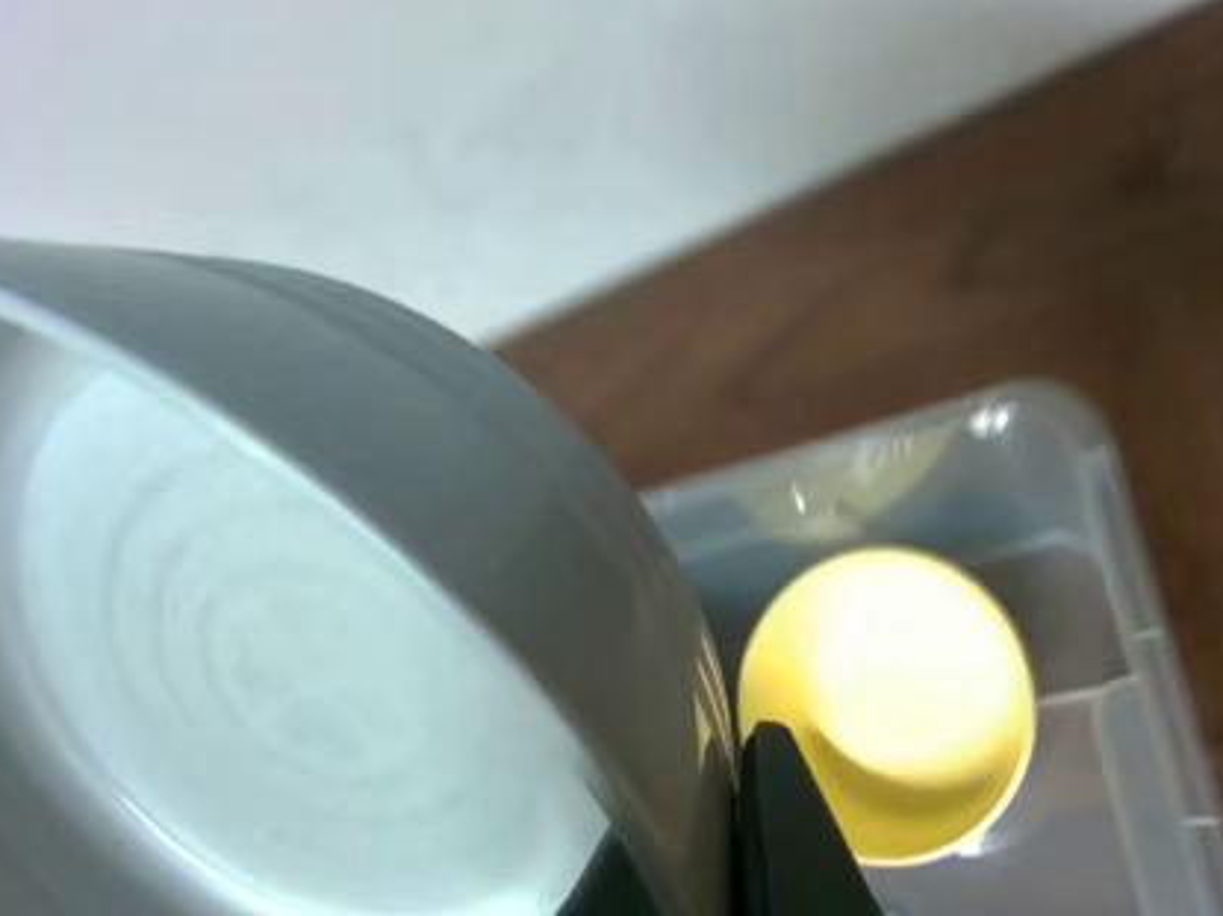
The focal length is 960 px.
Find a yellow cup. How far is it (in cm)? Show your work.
Position in the image: (885, 661)
Edge pixels: (793, 581), (1000, 811)
Apparent span = √((1000 − 793)² + (811 − 581)²) = 309 px
Actual span ≈ 12.0 cm
Depth = focal length × actual span ÷ apparent span = 960 × 12.0 ÷ 309 = 37.3 cm
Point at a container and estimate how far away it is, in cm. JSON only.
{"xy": [1088, 896], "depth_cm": 37.3}
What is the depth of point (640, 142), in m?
0.466
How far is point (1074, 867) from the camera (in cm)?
37.8
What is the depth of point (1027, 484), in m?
0.435
